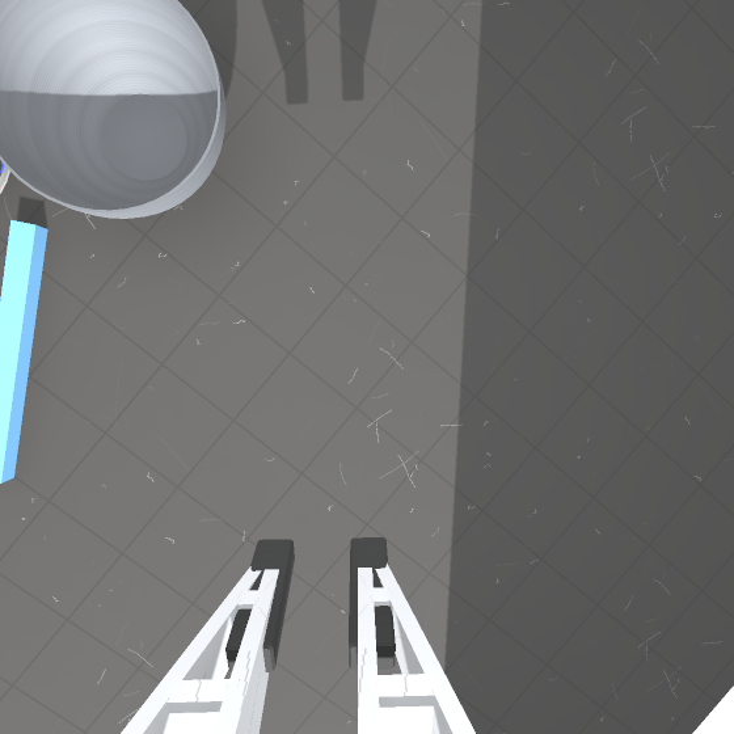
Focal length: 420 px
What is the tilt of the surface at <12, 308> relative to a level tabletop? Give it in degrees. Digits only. 0
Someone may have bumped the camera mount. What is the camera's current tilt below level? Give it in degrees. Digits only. 84
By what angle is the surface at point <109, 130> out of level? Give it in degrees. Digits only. 0
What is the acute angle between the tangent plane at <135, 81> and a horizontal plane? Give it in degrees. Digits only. 32
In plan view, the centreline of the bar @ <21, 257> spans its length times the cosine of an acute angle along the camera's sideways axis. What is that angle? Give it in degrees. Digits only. 79
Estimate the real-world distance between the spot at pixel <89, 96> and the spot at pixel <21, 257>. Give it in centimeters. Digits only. 7.8
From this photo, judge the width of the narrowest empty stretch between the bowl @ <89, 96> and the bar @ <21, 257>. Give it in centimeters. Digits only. 2.5
